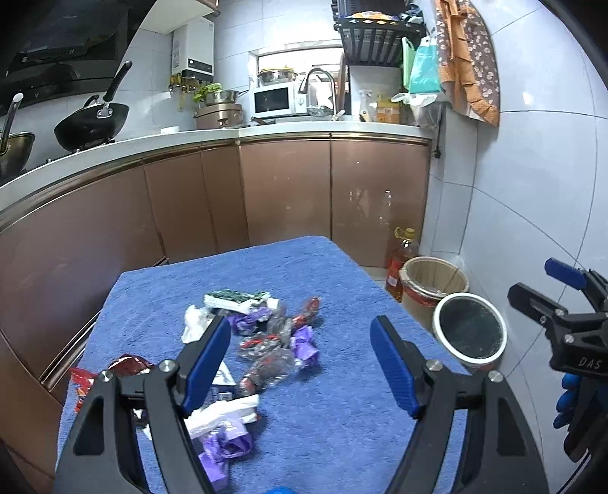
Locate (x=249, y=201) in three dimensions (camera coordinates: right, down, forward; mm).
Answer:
(-265, -282, 1166)

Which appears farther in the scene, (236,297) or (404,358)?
(236,297)

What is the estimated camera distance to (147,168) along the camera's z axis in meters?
0.536

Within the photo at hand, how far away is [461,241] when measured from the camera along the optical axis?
82.7cm

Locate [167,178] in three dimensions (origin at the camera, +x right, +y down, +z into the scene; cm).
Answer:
(-42.6, -24.8, 62.7)

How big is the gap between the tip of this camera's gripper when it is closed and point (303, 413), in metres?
0.171

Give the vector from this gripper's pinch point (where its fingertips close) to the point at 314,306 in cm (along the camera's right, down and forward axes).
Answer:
(2.0, 3.9, 20.6)

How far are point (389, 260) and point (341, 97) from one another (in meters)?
1.070

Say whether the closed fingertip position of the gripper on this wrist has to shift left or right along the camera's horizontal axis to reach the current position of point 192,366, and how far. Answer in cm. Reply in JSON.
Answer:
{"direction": "left", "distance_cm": 3.9}

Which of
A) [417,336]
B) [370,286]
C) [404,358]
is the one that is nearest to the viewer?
[404,358]

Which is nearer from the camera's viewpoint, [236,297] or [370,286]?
[236,297]

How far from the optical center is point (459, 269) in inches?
30.83

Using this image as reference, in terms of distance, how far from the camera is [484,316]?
0.534 meters

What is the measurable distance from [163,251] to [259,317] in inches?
20.38

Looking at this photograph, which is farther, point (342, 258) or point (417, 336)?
point (342, 258)

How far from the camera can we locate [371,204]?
103.2 cm

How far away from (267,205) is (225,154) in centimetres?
33.9

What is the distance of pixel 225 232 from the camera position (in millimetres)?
1021

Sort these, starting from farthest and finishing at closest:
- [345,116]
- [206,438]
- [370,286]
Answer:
[345,116] > [370,286] > [206,438]

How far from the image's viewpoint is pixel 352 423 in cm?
20.5

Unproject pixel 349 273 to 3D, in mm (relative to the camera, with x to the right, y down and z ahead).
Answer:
(101, 35, 471)

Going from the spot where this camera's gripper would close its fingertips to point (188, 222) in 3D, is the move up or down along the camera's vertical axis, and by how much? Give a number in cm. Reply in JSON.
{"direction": "up", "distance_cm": 15.9}

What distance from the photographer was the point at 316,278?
18.14 inches

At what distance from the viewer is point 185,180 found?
0.716 metres

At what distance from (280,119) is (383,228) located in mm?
1015

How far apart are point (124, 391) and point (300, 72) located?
74.78 inches

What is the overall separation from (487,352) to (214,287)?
76.5 cm
